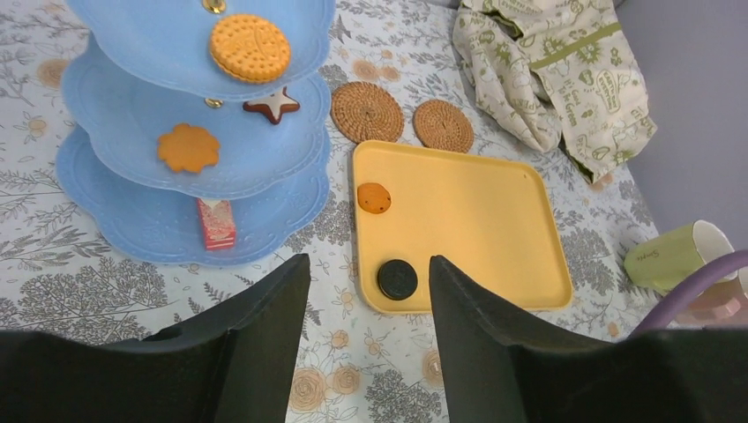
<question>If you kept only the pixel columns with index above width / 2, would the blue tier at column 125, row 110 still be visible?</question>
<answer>no</answer>
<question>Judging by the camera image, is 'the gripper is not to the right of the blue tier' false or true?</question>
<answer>false</answer>
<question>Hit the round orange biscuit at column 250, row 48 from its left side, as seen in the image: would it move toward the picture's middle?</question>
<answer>yes</answer>
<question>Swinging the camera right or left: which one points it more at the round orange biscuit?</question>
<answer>left</answer>
